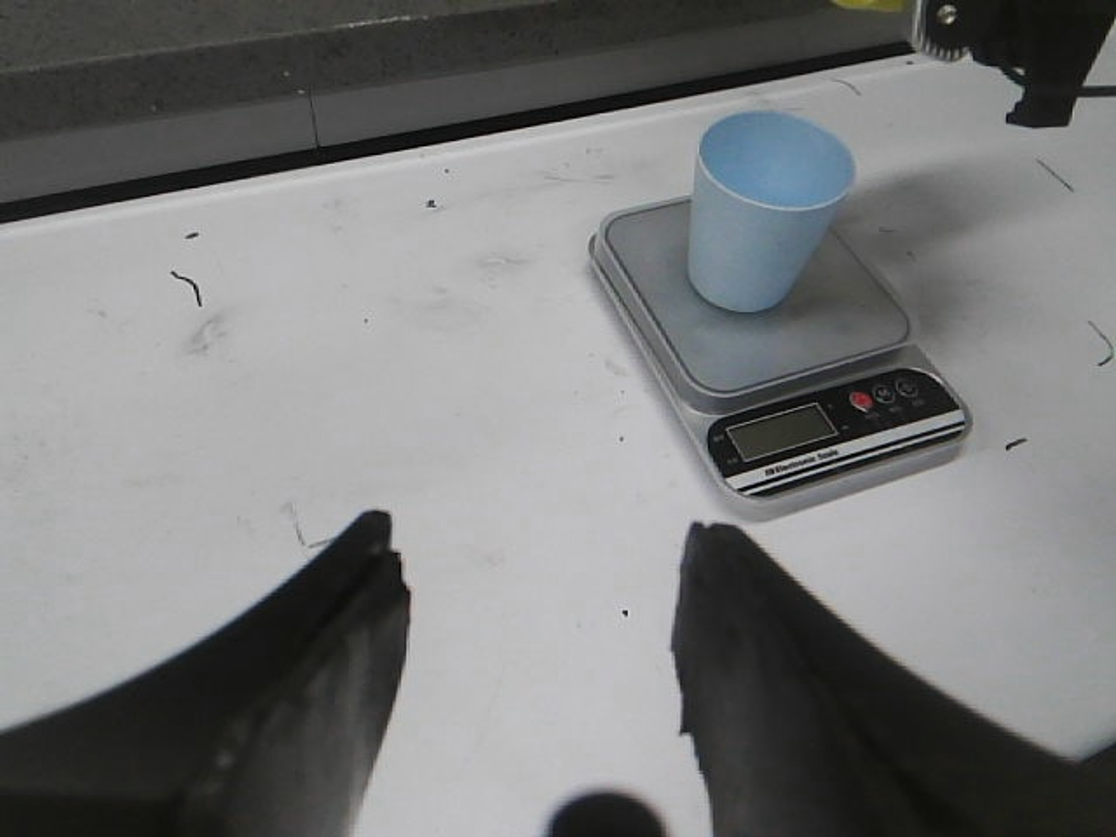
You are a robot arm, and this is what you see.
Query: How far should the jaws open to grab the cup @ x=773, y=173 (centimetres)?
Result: It measures about 7.0 centimetres.
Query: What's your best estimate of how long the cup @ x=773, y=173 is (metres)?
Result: 0.101 metres.
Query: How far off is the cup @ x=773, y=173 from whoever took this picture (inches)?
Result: It's about 17.5 inches away.
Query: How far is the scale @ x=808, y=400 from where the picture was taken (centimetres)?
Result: Its depth is about 44.6 centimetres.
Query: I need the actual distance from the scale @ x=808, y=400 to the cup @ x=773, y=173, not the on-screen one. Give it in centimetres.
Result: Somewhere around 11.9 centimetres.
